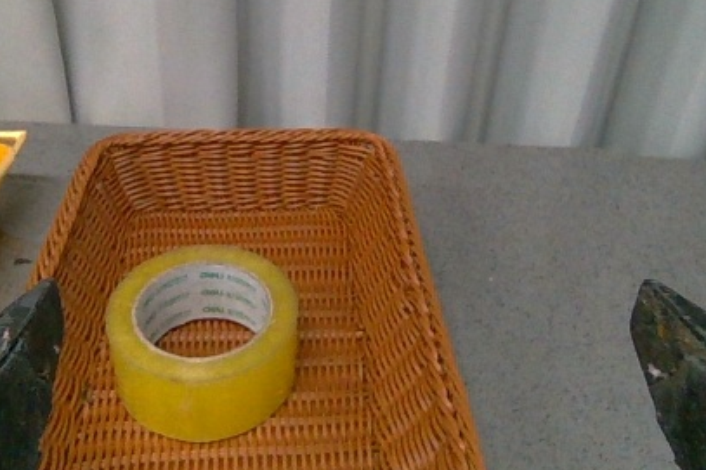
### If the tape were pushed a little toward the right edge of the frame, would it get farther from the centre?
No.

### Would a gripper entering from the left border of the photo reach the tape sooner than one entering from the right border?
Yes.

